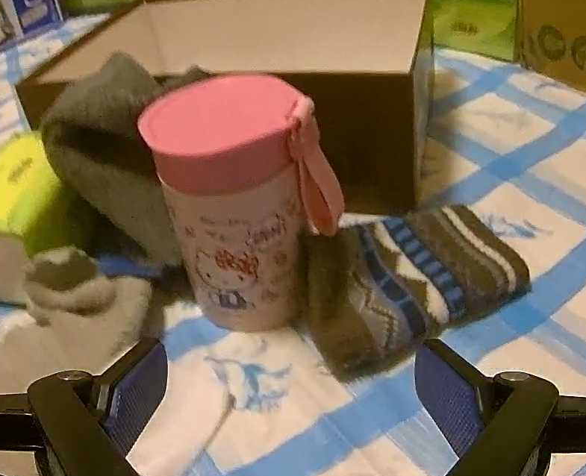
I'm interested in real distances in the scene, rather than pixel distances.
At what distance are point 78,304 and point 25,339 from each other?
0.048 meters

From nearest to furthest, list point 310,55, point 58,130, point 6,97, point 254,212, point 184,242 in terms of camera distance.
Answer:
point 254,212 < point 184,242 < point 58,130 < point 310,55 < point 6,97

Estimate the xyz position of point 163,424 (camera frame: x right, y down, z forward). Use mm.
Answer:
(-74, 108, 303)

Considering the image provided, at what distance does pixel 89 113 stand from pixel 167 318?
14.8 cm

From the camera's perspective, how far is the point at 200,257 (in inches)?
12.80

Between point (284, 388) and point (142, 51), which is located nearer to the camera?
point (284, 388)

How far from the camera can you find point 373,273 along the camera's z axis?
1.144ft

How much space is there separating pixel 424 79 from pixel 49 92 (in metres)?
0.311

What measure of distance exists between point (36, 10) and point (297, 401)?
0.979 m

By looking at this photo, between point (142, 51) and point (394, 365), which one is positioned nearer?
point (394, 365)

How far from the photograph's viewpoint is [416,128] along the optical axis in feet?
1.248

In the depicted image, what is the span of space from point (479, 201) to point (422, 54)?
0.405ft

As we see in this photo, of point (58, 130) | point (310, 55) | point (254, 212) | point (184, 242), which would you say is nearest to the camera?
point (254, 212)

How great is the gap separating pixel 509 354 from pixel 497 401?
9.41 inches

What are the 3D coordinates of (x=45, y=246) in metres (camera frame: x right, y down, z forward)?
(-0.172, 0.007, 0.364)

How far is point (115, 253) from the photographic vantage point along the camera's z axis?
1.298 ft

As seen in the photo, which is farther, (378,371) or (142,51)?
(142,51)

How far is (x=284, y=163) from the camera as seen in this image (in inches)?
11.52

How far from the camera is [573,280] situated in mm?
342

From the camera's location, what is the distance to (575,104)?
49.8 centimetres

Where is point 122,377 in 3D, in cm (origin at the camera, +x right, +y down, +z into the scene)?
(-3.2, 2.7, 10.1)

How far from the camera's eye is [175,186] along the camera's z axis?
29.7cm

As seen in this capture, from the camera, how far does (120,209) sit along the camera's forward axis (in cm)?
36.2
